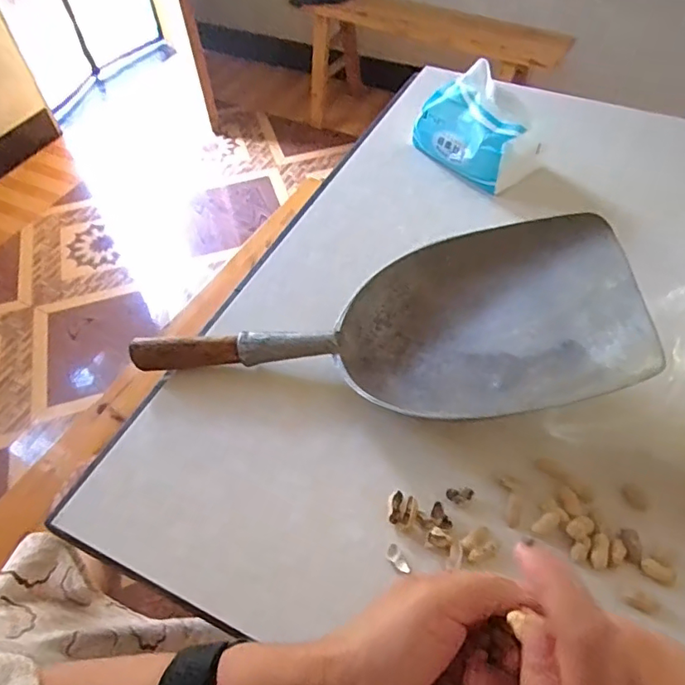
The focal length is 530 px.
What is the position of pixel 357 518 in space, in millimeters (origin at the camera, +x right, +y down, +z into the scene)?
(12, 135, 399)

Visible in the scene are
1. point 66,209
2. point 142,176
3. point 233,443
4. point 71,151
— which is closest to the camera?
point 233,443

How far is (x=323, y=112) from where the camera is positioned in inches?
74.25

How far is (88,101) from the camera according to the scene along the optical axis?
6.396 feet

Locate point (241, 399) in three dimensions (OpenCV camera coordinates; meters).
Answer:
(-0.087, 0.050, 0.457)

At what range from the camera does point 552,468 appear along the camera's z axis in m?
0.410

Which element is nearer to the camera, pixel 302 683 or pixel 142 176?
pixel 302 683

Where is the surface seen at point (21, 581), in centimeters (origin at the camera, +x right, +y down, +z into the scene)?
(-23.5, 17.5, 39.1)

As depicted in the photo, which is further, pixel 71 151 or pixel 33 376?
pixel 71 151

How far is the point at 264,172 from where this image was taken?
1.711 m

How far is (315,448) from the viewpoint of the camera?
433mm

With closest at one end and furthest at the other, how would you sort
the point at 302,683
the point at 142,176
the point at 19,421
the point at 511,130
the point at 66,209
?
the point at 302,683 < the point at 511,130 < the point at 19,421 < the point at 66,209 < the point at 142,176

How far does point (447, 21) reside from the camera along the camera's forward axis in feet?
5.025

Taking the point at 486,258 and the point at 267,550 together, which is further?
the point at 486,258

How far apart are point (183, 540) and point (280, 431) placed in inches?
4.33

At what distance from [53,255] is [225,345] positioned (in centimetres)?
132.4

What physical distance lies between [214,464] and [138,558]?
0.087 meters

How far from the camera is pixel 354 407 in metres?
0.445

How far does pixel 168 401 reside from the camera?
18.12 inches

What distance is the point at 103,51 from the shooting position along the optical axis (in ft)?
6.435

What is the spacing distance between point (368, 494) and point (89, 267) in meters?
1.348

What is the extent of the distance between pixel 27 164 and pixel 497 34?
4.939 ft

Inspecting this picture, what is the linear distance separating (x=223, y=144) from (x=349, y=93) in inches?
19.12
